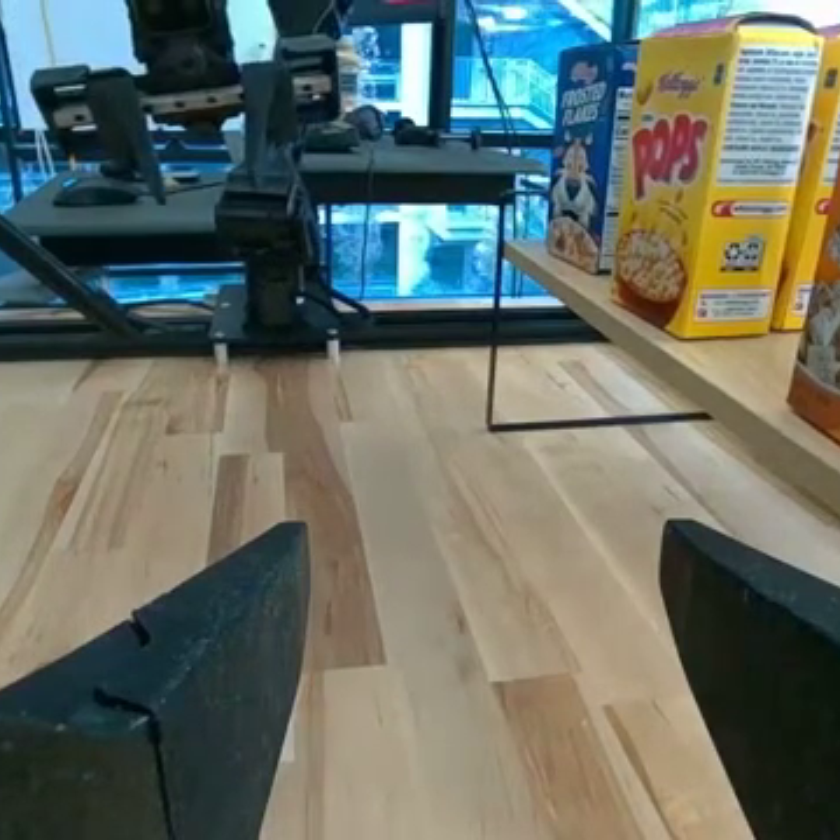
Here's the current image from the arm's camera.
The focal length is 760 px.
For the tool tip to get to the blue box located at (598, 68), move it 3.5 in to the right, 3.6 in up and 14.9 in forward.
You point straight at the yellow box located at (726, 71) after moving 4.1 in to the right and 3.1 in up.
The approach depth from the fingertips to the yellow box located at (726, 71) is about 8.4 in.
